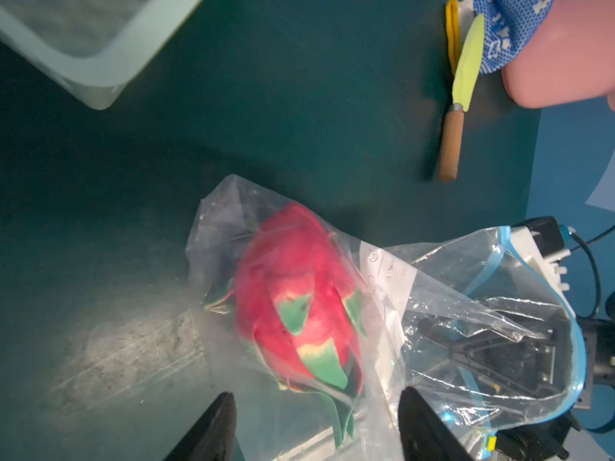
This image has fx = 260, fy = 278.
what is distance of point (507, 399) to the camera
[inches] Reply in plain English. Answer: Looking through the camera, point (507, 399) is about 8 in away.
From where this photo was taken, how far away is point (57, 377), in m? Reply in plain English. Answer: Along the camera's viewing axis, point (57, 377) is 0.16 m out.
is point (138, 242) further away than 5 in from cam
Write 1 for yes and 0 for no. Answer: 1
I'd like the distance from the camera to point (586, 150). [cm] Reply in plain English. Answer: Measured from the camera, point (586, 150) is 47 cm away.
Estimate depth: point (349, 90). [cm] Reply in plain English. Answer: The range from the camera to point (349, 90) is 26 cm.
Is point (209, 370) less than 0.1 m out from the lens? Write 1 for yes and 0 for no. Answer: 0
